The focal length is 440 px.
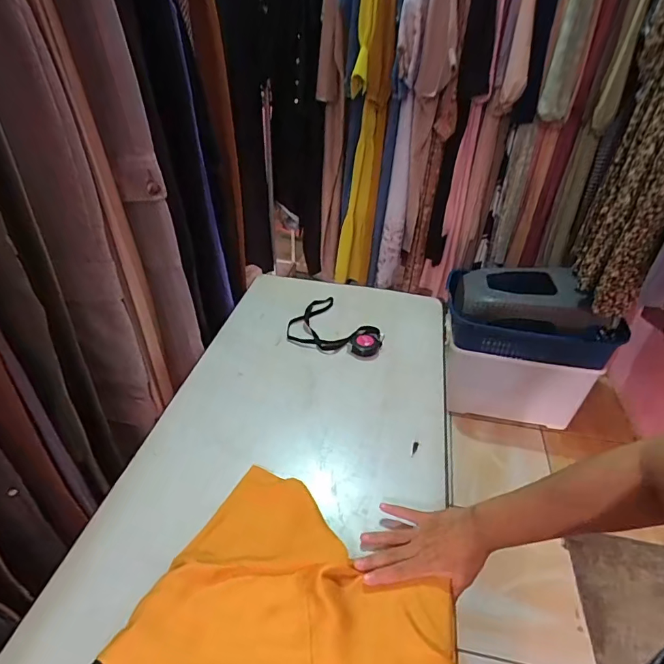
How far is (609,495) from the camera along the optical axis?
1.334 feet

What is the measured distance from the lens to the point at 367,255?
184.9cm

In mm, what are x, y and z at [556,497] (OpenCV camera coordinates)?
(231, 170, 456)

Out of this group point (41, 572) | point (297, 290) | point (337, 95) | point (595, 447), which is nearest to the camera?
point (41, 572)

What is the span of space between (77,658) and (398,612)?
1.086 feet

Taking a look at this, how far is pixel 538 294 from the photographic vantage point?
4.897 ft

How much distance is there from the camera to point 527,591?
1.197 meters

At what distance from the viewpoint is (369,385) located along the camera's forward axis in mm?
786

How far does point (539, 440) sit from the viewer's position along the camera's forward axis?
5.445ft

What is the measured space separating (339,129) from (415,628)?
1.500 metres

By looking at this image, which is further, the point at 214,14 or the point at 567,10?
the point at 567,10

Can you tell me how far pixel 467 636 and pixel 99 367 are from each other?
3.623 ft

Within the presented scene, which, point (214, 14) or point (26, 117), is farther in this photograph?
point (214, 14)

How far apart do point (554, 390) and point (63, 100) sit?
1604 millimetres

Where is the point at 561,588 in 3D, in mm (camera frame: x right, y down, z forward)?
(623, 697, 1203)

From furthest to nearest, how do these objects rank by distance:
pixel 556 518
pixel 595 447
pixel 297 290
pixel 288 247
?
1. pixel 288 247
2. pixel 595 447
3. pixel 297 290
4. pixel 556 518

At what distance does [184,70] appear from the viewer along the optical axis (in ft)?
2.229

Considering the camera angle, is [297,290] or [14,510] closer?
[14,510]

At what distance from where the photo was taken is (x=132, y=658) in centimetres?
43.8

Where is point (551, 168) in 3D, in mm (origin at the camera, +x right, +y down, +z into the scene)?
(858, -642, 1734)

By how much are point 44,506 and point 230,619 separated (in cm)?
27.0

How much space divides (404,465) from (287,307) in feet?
1.468

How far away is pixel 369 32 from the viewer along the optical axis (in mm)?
1225
